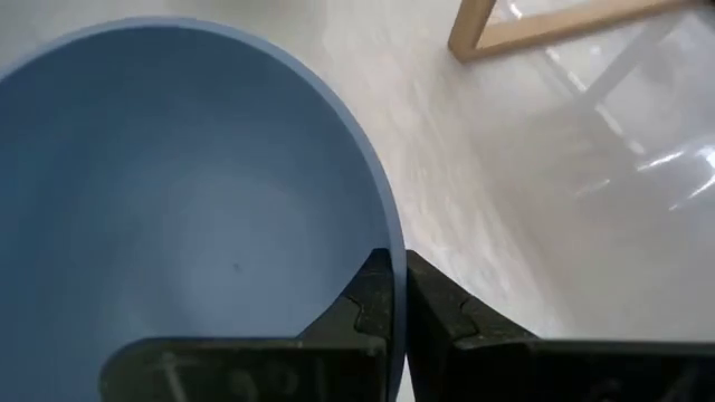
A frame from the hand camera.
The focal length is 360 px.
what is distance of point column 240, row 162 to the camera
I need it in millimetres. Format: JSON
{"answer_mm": 141}
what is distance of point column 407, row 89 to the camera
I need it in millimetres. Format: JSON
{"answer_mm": 233}
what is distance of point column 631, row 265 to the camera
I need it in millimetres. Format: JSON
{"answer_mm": 201}
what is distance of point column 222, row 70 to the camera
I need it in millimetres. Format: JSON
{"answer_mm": 118}
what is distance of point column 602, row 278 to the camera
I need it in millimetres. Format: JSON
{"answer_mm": 195}
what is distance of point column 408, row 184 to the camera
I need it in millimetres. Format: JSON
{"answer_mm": 204}
